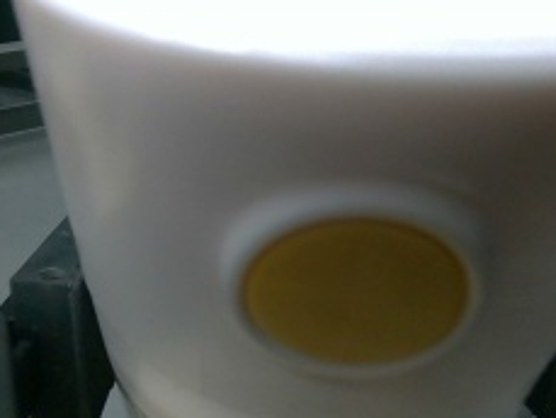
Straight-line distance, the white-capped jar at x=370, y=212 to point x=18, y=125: 35.3 cm.
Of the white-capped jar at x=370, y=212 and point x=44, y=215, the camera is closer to the white-capped jar at x=370, y=212.
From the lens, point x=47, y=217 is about 27.8 cm away.
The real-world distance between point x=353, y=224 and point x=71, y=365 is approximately 4.9 cm.
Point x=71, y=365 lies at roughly 7.3 cm from the camera.
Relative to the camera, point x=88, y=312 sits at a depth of 7.3 cm.
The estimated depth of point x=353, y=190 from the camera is 4.4 cm.
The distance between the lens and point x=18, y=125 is 34.2 cm.
